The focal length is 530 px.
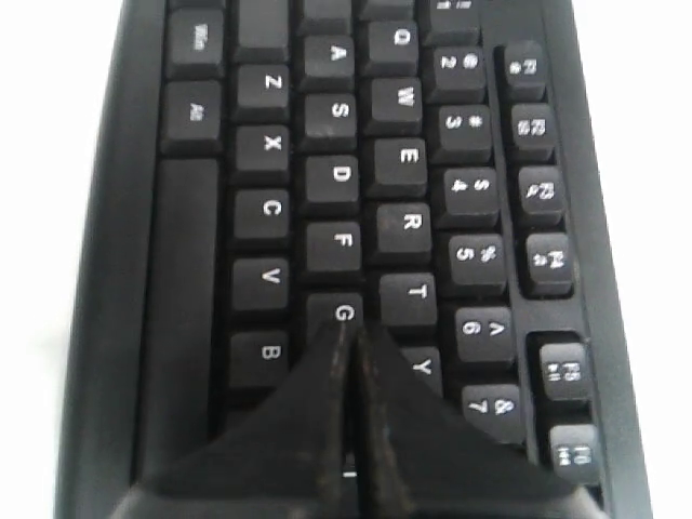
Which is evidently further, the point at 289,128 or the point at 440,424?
the point at 289,128

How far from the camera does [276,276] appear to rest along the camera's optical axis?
0.139 m

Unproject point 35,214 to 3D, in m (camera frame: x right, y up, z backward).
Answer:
(-0.092, 0.007, -0.160)

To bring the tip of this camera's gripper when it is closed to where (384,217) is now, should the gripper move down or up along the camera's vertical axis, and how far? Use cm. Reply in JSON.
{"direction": "up", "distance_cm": 3.9}

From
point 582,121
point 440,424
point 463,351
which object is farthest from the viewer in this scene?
point 582,121

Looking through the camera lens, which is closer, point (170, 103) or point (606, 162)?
point (170, 103)

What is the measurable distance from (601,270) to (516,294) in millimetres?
25

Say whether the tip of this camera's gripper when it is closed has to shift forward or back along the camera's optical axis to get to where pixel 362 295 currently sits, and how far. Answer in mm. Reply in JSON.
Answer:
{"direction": "forward", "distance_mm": 19}

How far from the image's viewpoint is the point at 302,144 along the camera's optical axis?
150 millimetres

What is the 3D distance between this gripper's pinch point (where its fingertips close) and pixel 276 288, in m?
0.034

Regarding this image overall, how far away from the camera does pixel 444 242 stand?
143 mm

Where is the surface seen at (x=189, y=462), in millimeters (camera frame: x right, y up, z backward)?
(-18, -26, -63)

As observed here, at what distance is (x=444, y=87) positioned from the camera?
0.154 meters

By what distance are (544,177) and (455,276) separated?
38 millimetres

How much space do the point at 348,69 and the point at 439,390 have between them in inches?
3.65

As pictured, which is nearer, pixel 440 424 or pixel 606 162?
pixel 440 424

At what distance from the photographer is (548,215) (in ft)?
0.476

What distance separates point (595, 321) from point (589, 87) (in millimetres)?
85

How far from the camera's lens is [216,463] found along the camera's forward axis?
6.2cm

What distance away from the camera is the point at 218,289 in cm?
14.0

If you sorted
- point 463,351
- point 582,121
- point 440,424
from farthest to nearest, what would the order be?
point 582,121 > point 463,351 > point 440,424

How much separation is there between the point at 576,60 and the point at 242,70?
99mm

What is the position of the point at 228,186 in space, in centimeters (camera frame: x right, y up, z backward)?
(-3.2, 1.4, -14.8)

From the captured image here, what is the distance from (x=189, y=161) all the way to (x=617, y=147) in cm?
13.6

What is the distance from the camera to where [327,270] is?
5.49 inches

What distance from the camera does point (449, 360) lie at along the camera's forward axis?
0.135m

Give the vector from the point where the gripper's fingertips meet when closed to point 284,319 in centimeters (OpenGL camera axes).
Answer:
(-1.7, 1.3, -1.8)
